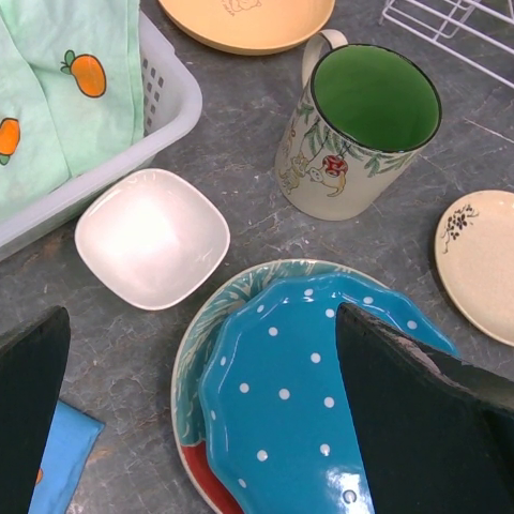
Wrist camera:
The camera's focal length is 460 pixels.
In the picture, is moving to the small white square bowl located at (153, 235) from the centre a move away from or towards the right edge?
away from
Would you agree or disagree that, from the camera's view, the mug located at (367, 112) is not on the gripper's right?
disagree
Which side of the mug is its near side to the gripper, right or left, as the camera sees it?
left
Is it true that the small white square bowl located at (153, 235) is anywhere but the left half of the image?
no
